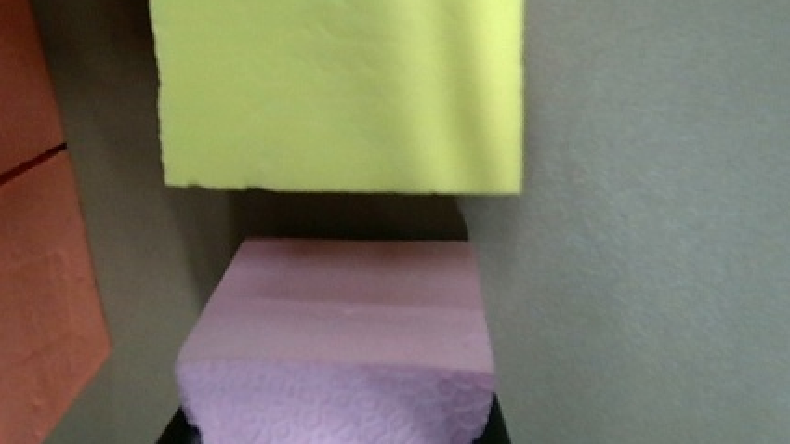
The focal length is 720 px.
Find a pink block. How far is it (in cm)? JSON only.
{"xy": [335, 372], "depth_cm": 13.3}
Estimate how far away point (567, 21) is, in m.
0.169
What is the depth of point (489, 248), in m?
0.187
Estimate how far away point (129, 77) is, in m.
0.183
